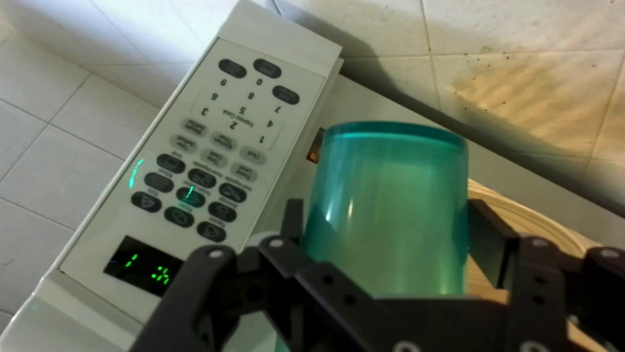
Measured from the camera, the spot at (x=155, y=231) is 0.183m away.
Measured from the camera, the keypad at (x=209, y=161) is 0.200m away.
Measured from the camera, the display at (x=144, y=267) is 0.177m away.
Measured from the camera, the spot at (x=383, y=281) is 0.133m away.
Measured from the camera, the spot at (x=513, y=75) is 0.239m away.
